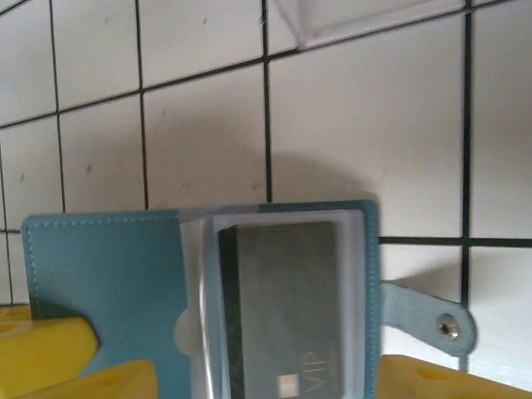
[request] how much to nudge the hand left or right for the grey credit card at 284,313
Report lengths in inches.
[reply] Estimate: 0.4 in to the right.
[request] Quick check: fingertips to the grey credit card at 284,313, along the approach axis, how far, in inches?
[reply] Approx. 2.9 in.
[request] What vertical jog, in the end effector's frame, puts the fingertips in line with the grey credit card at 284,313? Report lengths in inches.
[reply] It's 1.5 in down.
